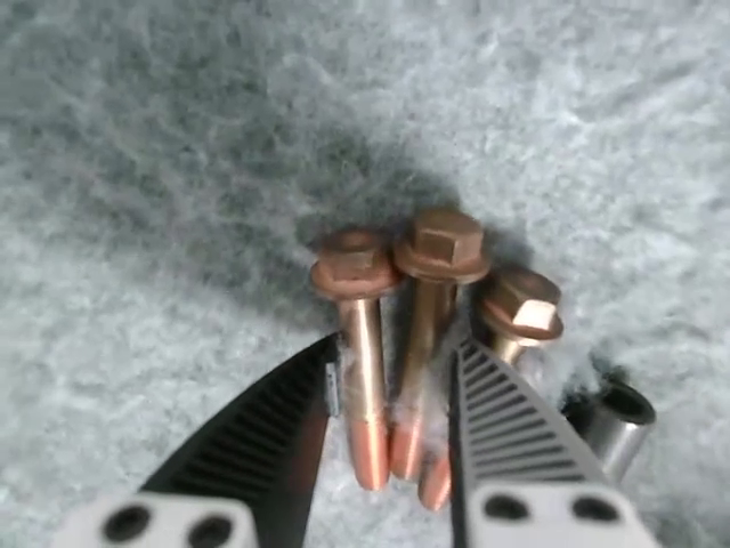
How far does the point at (648, 148) lie from the point of view of this shot? Give it in mm. Digits only.

98

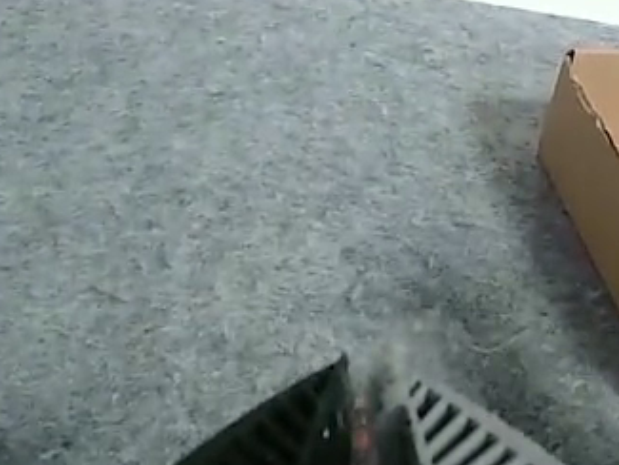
How far does the point at (608, 231) lie from the point of view of this shot? Give it in mm. Digits only.

304

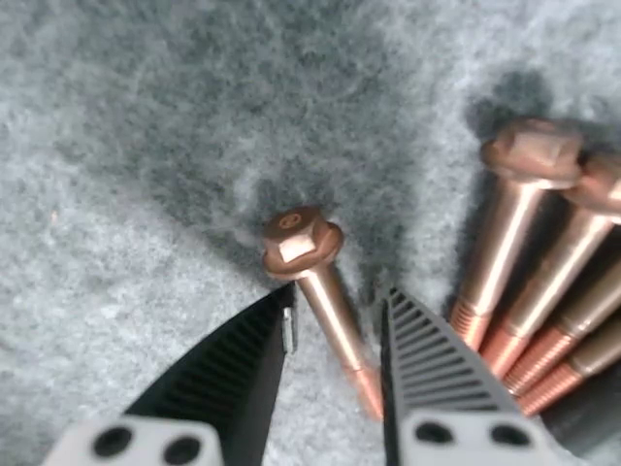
How far does the point at (449, 174) lie from the point of view of this shot? Give it in mm. Digits only.

103

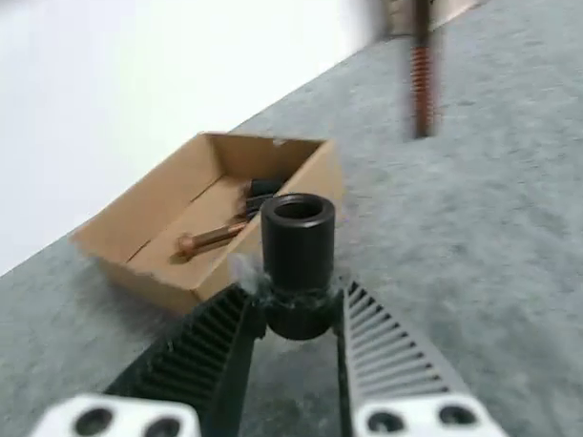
How far does the point at (506, 427) lie from the point of view of this shot? Give it in mm. Digits only.

180

